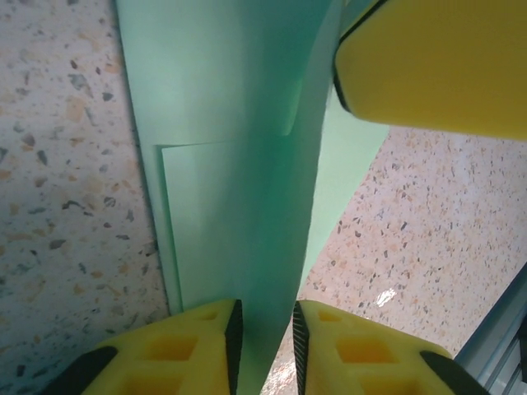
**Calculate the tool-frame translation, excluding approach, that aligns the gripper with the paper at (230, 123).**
1.1 centimeters left, 5.0 centimeters up

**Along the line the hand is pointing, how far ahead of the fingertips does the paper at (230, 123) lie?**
2.1 centimeters

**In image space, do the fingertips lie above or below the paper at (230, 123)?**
below

